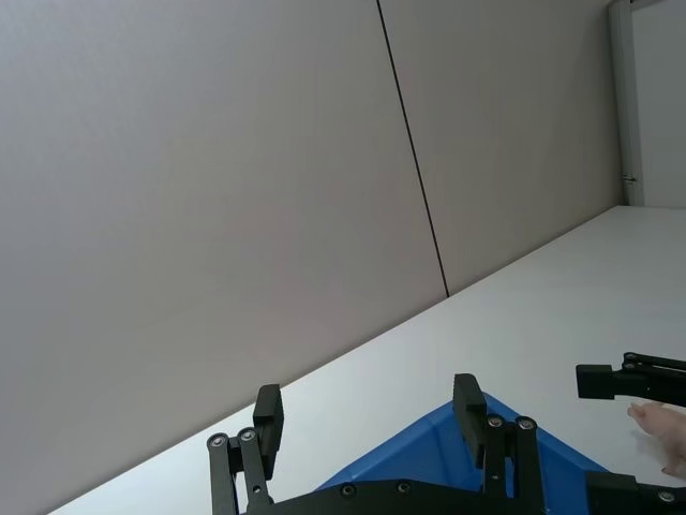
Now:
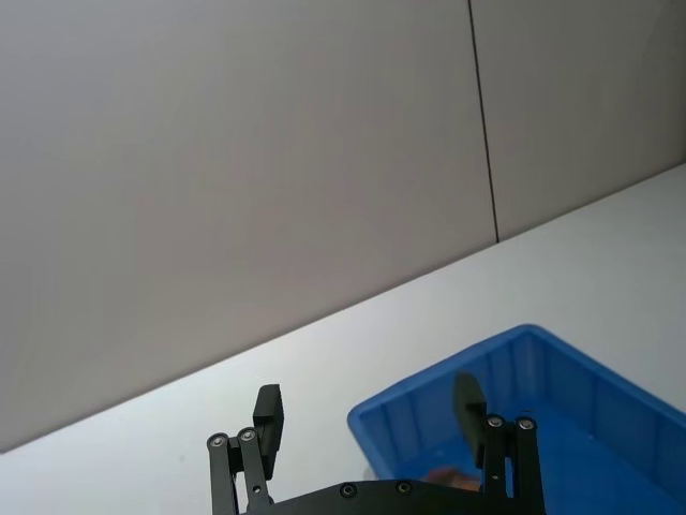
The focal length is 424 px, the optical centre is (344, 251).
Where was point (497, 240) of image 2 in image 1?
[447, 295]
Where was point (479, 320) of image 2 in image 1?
[428, 384]
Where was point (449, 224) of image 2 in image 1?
[394, 285]
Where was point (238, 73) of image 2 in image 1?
[165, 153]
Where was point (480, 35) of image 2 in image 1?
[406, 105]
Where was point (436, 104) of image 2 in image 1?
[370, 170]
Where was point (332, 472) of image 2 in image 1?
out of view
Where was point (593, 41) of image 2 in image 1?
[510, 105]
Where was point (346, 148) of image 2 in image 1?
[283, 219]
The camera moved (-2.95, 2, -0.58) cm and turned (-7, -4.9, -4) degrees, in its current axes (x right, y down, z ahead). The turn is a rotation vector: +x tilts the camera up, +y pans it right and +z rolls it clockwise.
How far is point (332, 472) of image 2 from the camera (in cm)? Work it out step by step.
In image 1: out of view, so can't triangulate
Depth by eye ~ 35.0 cm
